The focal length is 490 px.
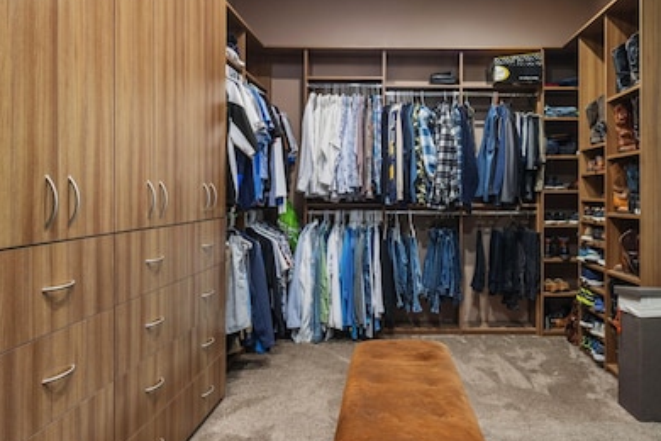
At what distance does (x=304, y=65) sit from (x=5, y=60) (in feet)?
10.1

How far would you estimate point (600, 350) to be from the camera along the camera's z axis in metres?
3.20

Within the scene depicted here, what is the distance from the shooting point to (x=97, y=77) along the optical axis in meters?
1.62

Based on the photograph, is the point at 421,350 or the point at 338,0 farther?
the point at 338,0

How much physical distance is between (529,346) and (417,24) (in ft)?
9.24

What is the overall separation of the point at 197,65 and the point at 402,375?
66.9 inches

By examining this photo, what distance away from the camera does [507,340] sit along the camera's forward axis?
3.84 metres

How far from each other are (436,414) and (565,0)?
3.86m

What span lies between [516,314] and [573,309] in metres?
0.49

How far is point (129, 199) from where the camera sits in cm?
182

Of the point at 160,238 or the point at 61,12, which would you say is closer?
the point at 61,12

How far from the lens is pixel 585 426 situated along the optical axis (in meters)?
2.35

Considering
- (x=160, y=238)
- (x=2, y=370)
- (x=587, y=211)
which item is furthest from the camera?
(x=587, y=211)

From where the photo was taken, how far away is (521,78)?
379 cm

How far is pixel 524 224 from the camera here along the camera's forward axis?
159 inches

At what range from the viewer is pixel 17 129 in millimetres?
1289

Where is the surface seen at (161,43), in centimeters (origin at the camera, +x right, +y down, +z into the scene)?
(-66, -71, 204)

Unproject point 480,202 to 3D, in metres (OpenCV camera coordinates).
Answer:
(1.27, -0.15, 3.94)

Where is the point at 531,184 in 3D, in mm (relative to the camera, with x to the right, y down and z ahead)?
(1665, -301, 3819)

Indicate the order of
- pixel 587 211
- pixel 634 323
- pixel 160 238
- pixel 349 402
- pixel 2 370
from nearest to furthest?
pixel 2 370, pixel 349 402, pixel 160 238, pixel 634 323, pixel 587 211

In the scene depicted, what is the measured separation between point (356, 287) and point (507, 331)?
135cm

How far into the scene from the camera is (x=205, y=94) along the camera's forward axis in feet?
8.27

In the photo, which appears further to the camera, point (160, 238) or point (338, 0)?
point (338, 0)
